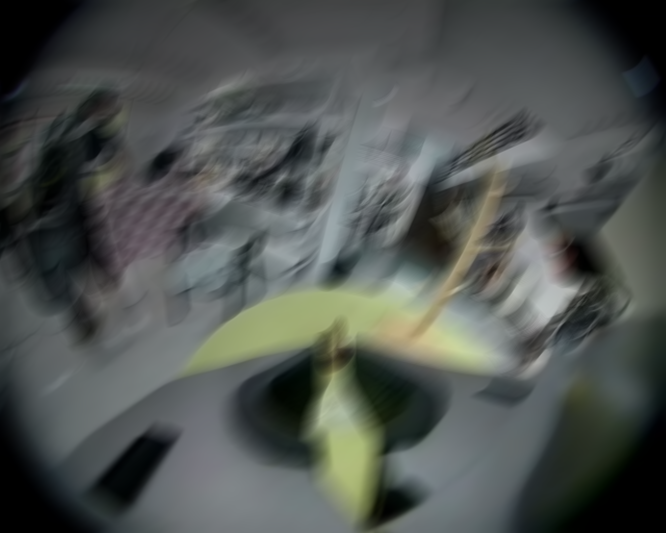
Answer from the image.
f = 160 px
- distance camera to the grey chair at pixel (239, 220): 0.88 meters.
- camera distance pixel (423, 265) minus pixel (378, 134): -3.15 meters.
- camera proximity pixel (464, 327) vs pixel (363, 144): Pixel (363, 144).
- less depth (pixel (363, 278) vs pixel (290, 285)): Pixel (290, 285).
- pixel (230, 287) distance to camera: 0.66 meters.
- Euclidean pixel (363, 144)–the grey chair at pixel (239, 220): 1.26 meters.
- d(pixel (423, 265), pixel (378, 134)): 6.83 meters.
